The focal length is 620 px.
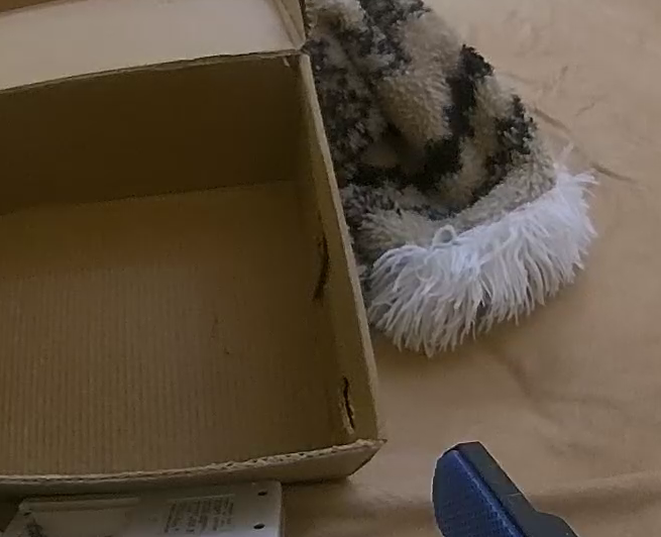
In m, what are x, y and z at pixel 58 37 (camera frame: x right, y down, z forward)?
(-0.148, -0.132, 0.309)

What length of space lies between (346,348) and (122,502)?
11.4 centimetres

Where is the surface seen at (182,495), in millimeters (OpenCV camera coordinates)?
(-58, 94, 240)

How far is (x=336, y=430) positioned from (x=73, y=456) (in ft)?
0.42

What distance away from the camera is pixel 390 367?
0.33 metres

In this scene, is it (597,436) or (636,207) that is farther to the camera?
(636,207)

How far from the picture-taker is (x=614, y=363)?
1.061 ft

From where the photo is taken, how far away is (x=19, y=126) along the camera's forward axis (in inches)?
10.86

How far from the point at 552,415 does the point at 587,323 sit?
0.07 metres

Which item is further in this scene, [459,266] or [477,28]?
[477,28]

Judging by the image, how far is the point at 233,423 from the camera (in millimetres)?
293

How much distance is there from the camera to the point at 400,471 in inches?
10.98

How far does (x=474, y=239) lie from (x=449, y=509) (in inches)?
9.06

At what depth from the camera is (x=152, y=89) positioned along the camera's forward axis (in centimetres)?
27.7

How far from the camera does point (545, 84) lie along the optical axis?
1.875 feet

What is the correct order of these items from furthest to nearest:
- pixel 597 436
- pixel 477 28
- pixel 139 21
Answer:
1. pixel 477 28
2. pixel 139 21
3. pixel 597 436

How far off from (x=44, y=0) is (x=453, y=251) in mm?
325

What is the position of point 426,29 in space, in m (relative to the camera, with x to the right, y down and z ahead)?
(0.065, -0.145, 0.363)

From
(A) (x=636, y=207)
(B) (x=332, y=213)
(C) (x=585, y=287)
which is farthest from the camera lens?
(A) (x=636, y=207)

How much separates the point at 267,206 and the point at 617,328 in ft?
0.72

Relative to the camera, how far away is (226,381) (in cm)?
30.4

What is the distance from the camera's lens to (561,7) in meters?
0.75

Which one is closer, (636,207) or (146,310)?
(146,310)
